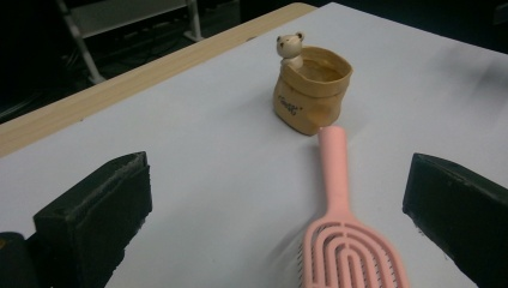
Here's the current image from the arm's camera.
Input: Working up from the photo's lower edge, would the cup be met later than the hairbrush?
[A] no [B] yes
Output: [B] yes
Input: To move the hairbrush away from the middle of the image, do I slide it left or right?
[A] right [B] left
Output: [A] right
Input: Say someone nudges the hairbrush straight toward the middle of the picture. Would it slide right or left?
[A] right [B] left
Output: [B] left
